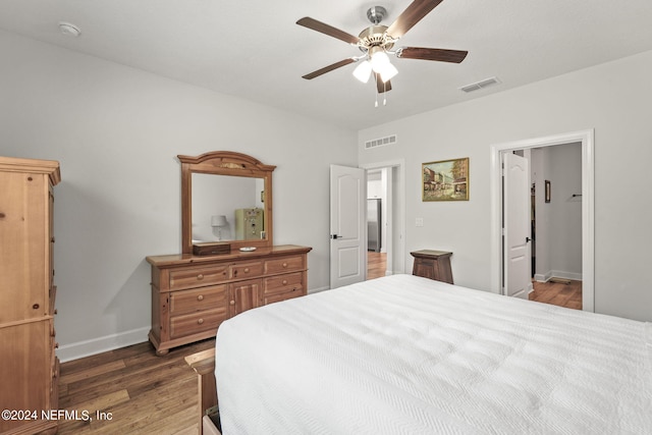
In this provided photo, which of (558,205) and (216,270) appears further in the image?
(558,205)

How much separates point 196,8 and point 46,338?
2.31 m

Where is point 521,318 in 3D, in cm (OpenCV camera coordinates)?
(109, 56, 168)

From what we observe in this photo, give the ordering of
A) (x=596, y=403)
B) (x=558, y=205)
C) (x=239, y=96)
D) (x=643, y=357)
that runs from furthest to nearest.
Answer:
(x=558, y=205)
(x=239, y=96)
(x=643, y=357)
(x=596, y=403)

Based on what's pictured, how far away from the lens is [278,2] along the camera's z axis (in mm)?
2006

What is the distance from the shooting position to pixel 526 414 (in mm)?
875

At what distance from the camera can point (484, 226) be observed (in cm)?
370

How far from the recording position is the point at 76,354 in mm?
2672

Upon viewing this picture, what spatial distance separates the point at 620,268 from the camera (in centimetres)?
280

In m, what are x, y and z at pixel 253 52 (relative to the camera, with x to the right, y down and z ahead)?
(-0.64, -1.45, 2.64)

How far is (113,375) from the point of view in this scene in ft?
7.92

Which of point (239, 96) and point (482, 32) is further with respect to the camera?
point (239, 96)

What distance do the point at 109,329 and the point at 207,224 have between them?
52.5 inches

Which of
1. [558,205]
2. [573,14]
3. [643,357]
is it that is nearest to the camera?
[643,357]

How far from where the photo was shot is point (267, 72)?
303cm

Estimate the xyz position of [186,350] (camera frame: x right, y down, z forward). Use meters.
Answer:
(-1.31, 1.26, 2.83)

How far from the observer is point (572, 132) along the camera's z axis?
119 inches

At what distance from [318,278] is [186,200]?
7.25 feet

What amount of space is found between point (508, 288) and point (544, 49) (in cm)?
261

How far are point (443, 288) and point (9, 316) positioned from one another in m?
2.75

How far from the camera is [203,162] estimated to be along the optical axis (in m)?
3.41

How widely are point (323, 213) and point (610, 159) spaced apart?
3.29m

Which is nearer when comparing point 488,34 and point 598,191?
point 488,34
